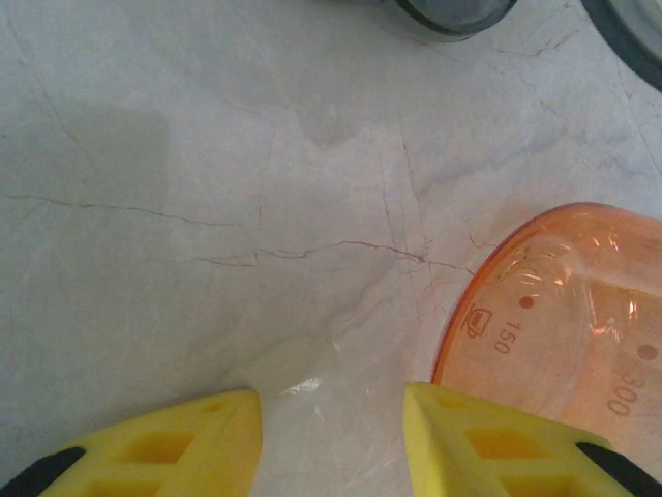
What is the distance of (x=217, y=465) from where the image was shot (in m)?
0.065

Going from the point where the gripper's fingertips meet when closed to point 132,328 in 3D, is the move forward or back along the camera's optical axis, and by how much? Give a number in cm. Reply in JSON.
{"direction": "back", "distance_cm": 1.7}

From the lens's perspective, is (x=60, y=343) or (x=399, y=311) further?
(x=399, y=311)

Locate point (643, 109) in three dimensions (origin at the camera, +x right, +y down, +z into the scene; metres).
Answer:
(0.121, -0.053, 0.152)

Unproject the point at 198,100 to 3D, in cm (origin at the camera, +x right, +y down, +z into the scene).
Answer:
(-2.3, -2.7, 7.4)

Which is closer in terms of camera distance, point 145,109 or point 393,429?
point 145,109

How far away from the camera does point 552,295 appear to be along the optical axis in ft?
0.461

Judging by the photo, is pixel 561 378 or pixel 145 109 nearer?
pixel 145 109

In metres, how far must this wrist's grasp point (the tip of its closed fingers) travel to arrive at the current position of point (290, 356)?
0.014

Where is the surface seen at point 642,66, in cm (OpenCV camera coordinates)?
(4.9, -2.8, 6.2)

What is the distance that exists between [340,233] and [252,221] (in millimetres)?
22

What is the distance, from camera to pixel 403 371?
113mm

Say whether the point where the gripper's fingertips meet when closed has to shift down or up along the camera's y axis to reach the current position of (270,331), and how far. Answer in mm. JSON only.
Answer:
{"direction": "up", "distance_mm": 17}

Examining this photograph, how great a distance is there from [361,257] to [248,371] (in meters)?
0.037

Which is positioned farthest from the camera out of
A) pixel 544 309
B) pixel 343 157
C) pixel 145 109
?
pixel 544 309

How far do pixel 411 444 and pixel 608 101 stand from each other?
5.28 inches

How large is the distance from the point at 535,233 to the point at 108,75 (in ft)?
0.409

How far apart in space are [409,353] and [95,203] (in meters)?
0.085

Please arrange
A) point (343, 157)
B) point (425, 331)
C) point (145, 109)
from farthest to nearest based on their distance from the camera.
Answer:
1. point (425, 331)
2. point (343, 157)
3. point (145, 109)

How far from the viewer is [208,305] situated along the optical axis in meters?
0.082

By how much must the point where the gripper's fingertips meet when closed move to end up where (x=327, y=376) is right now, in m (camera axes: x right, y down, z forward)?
(0.000, -0.004, 0.007)

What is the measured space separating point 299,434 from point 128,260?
0.058 metres

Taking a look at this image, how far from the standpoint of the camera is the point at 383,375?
10.9 centimetres

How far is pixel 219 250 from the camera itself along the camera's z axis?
81mm

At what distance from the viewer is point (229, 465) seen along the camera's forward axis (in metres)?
0.071

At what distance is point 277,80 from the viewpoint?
80 mm

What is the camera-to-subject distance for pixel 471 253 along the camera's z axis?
0.388ft
